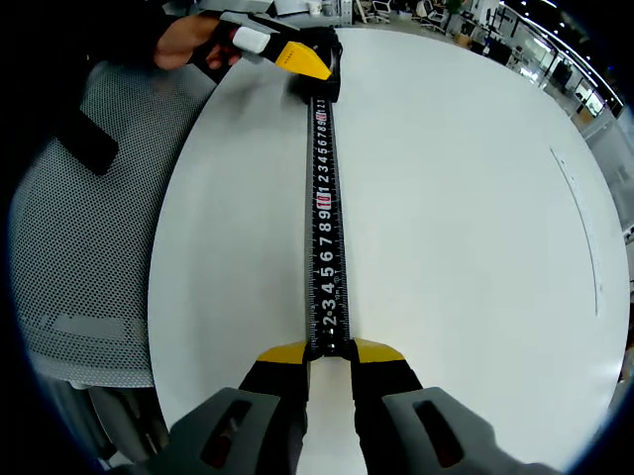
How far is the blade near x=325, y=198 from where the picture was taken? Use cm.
14.0 cm.
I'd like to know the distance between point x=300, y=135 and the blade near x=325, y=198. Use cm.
8.8 cm.
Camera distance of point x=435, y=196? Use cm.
15.4 cm.
